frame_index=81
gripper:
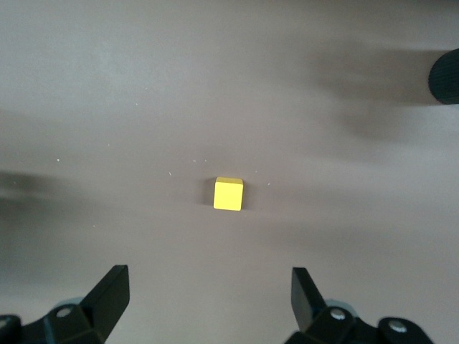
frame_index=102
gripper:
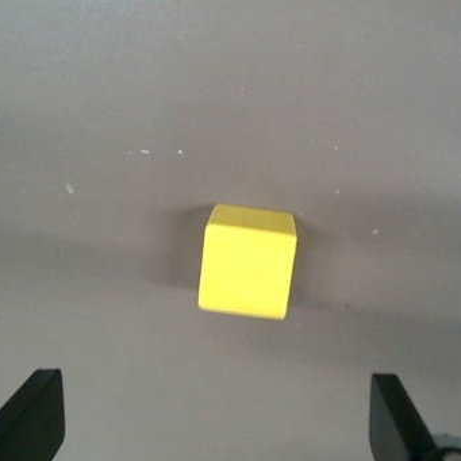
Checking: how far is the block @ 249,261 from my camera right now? About 0.288m
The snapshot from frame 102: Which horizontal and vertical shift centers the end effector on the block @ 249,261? Right: 0.008m / up: 0.009m
